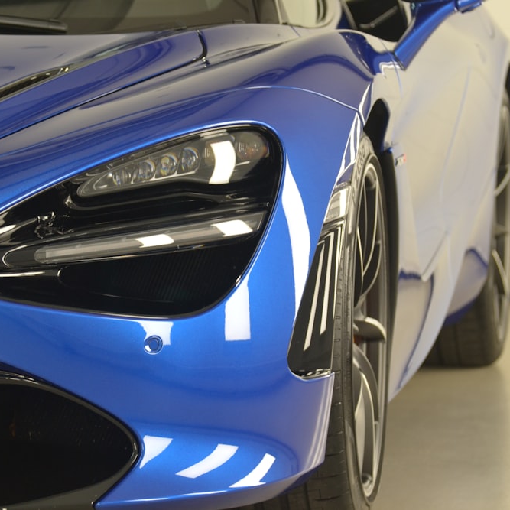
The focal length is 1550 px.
[request] The black tire at column 495, row 292 length? Tell me briefly.
[reply] Best guess, 0.72 m.
[request] what's the real distance the black tire at column 495, row 292 to the black headlight housing at column 128, row 230
Tell me briefly.
[reply] Around 2.06 m.
[request] Tell me the distance between the camera and the black tire at column 495, row 292. Use a full sentence.
[reply] The black tire at column 495, row 292 sits about 3.94 m away.
